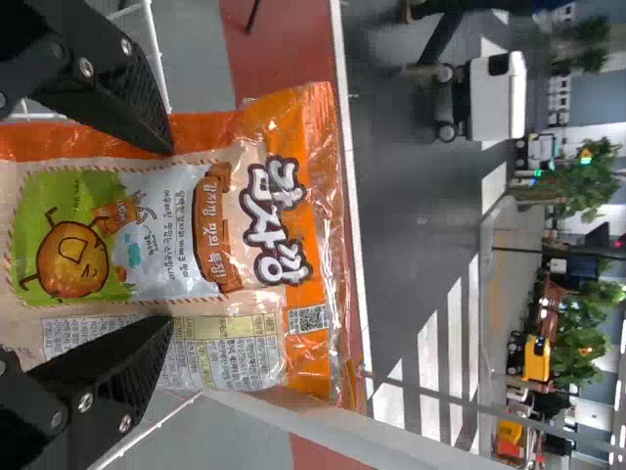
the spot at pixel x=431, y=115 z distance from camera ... 11ft.
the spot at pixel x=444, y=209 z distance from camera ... 13ft.
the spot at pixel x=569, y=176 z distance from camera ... 20ft.
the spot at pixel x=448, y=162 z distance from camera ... 13ft.
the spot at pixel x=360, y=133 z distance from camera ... 8ft.
